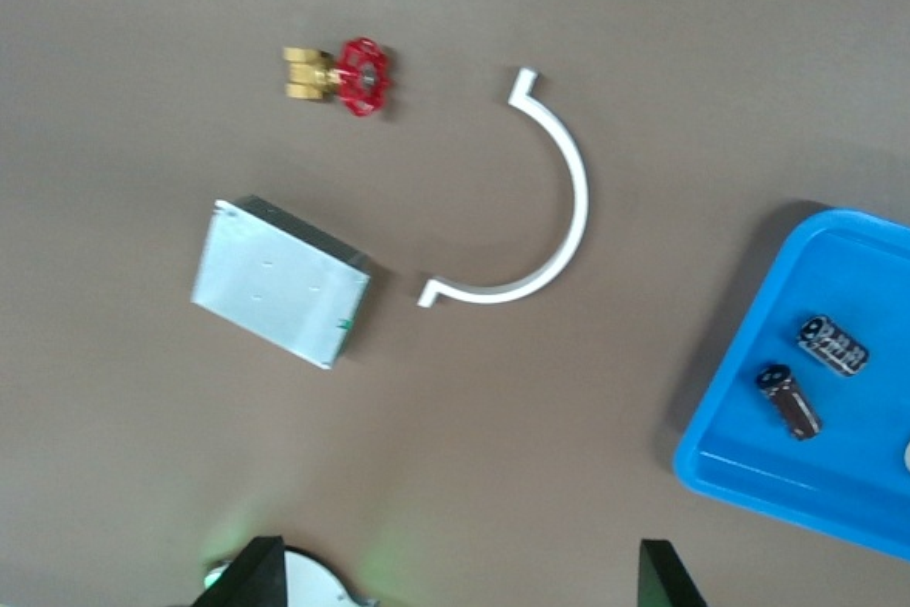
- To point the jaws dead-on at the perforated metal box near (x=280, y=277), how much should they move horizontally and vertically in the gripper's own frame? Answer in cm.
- Aligning the claw with the perforated metal box near (x=280, y=277) in gripper coordinates takes 16.8 cm to the left and 8.9 cm up.
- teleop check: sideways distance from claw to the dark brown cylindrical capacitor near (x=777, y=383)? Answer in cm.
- Should be 23.3 cm to the right.
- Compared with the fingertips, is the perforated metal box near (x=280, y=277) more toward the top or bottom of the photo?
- The perforated metal box near (x=280, y=277) is closer to the top edge than the fingertips.
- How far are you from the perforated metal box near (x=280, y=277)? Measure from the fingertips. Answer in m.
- About 0.381 m straight-line.
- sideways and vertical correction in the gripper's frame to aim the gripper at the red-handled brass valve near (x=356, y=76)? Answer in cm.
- You'd move 8.9 cm to the left and 22.4 cm up.
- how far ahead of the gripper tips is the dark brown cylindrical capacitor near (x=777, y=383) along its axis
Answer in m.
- Estimated 0.315 m.
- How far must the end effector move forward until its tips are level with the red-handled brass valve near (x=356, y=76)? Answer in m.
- The red-handled brass valve near (x=356, y=76): 0.266 m.
